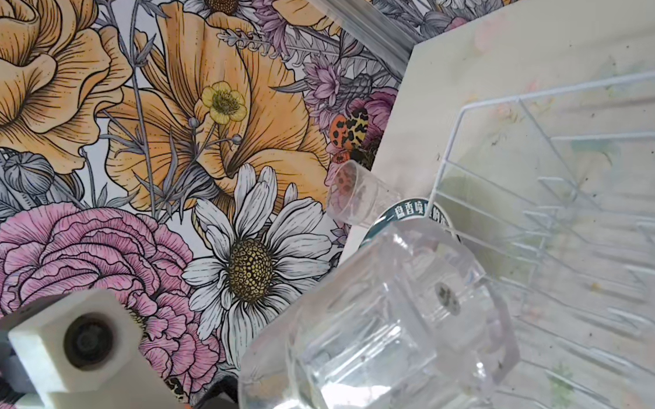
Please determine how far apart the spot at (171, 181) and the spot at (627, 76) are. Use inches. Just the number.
23.4
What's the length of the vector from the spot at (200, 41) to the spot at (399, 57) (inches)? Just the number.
13.4
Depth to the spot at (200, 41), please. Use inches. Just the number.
26.1
